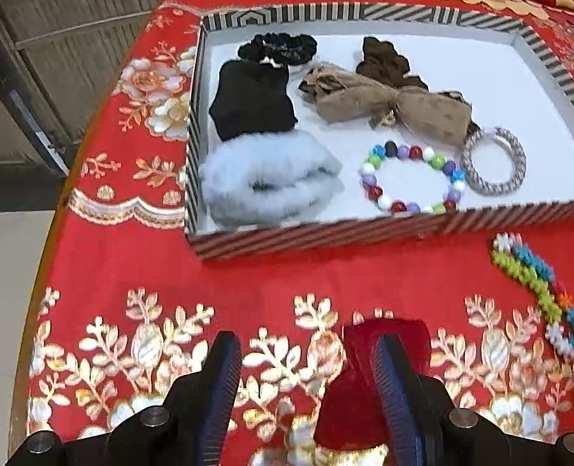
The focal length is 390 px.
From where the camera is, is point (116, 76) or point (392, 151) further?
point (116, 76)

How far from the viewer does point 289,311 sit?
0.22 m

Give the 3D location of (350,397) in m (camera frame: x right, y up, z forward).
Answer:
(0.030, -0.078, 0.174)

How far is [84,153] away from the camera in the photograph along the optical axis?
267mm

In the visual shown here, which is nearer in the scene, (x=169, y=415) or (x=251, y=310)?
(x=169, y=415)

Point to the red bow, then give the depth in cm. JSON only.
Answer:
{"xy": [362, 396], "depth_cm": 17.5}

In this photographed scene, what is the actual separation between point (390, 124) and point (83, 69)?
98.9 centimetres

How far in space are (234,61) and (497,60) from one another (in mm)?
260

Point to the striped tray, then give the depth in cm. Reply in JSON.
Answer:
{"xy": [401, 227], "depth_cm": 21.8}

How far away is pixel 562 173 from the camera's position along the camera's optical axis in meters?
0.26

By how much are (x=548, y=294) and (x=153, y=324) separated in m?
0.25

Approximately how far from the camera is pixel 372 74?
0.929 feet

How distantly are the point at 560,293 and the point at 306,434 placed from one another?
0.18 meters

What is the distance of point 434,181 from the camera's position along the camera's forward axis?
0.26 m

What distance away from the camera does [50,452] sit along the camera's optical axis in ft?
0.21

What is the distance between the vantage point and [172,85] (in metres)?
0.31

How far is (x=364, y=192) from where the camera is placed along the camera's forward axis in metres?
0.25

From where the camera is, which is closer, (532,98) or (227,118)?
(227,118)

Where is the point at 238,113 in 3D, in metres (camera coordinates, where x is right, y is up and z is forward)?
(-0.029, 0.071, 0.226)
